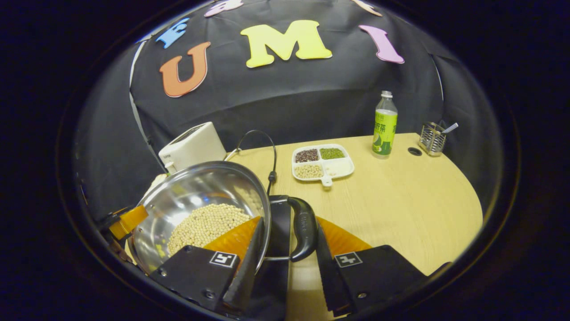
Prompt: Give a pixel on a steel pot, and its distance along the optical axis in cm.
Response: [191, 187], 22.8 centimetres

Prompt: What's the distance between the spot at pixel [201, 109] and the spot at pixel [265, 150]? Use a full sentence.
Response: The distance of the spot at pixel [201, 109] from the spot at pixel [265, 150] is about 39.3 centimetres.

